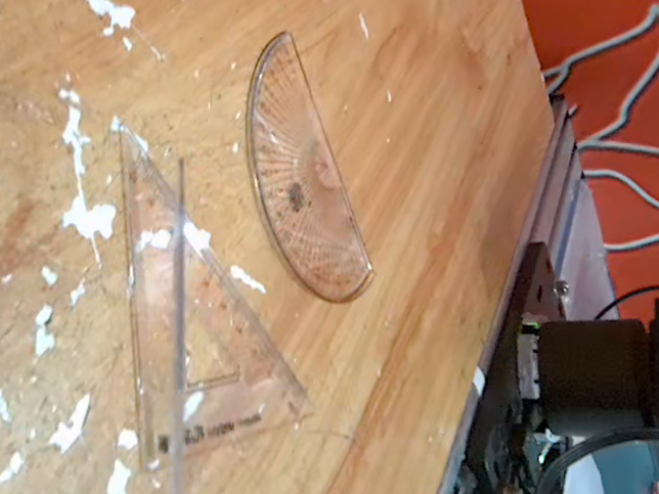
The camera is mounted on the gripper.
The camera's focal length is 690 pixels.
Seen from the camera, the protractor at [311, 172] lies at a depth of 261 millimetres.
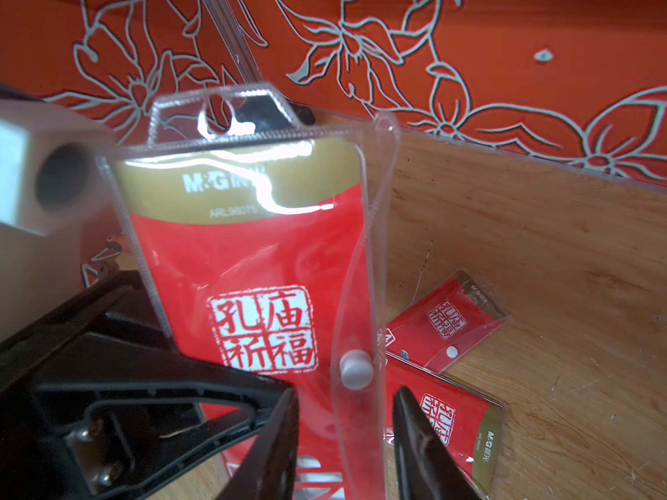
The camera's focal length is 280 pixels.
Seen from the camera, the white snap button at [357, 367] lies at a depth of 104 millimetres.
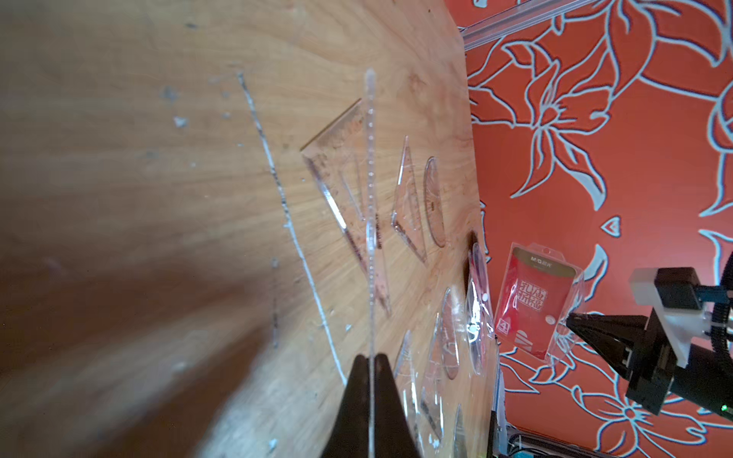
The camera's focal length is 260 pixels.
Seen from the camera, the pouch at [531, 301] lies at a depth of 403 millimetres.
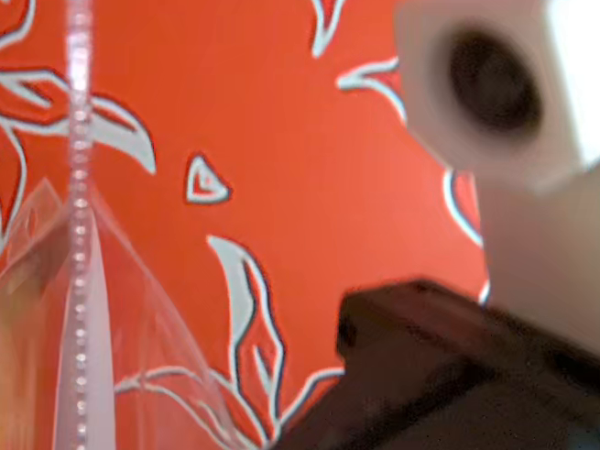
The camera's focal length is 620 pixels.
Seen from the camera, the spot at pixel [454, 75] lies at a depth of 127 millimetres.
